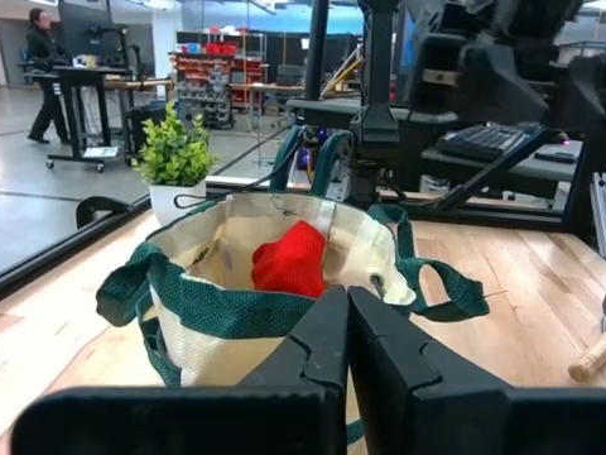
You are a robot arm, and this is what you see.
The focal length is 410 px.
Q: How much deeper does the spot at pixel (19, 157) sit in the image than the spot at pixel (400, 340), in centimeters? Format: JSON
A: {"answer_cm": 411.5}
Q: From where this photo was taken, how far away is the bag at (244, 315), in centimeters? Format: JSON
A: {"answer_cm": 14.6}
Q: Can you measure the spot at pixel (472, 229) to the spot at pixel (558, 257), in centimeters? Format: JSON
A: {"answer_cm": 13.5}
Q: Estimate the distance that separates the spot at pixel (19, 157) and the bag at (244, 315). Report lengths in centimeters. Format: JSON
A: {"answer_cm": 501.2}
Q: What is the direct line distance between the spot at pixel (400, 340) and the spot at pixel (523, 44), in centimeters? Format: JSON
A: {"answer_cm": 34.8}
Q: Say whether the spot at pixel (472, 229) sits closer to the lens than the spot at pixel (523, 44) does. Format: JSON
A: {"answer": false}
Q: Quick one: depth of the spot at pixel (354, 123), in centimeters? Format: JSON
A: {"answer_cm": 68.1}
Q: How much distance separates the camera from the spot at pixel (604, 205), in centimeters? Format: JSON
A: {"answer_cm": 62.1}
